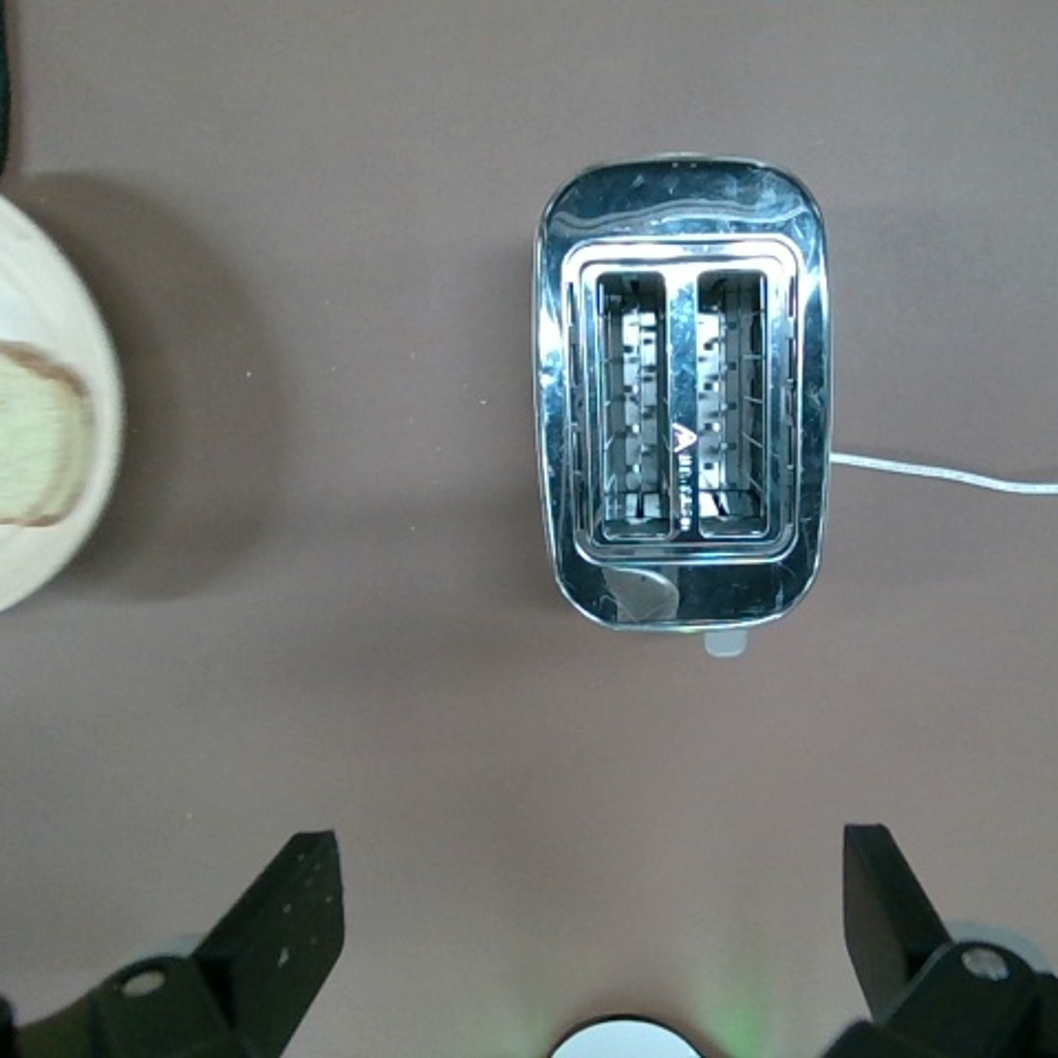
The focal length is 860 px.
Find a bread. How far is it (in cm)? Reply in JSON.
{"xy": [14, 408], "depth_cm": 60.8}
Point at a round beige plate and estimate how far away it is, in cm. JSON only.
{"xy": [9, 287], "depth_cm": 58.1}
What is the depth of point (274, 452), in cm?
63.3
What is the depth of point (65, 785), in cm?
68.6
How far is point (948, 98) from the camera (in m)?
0.587
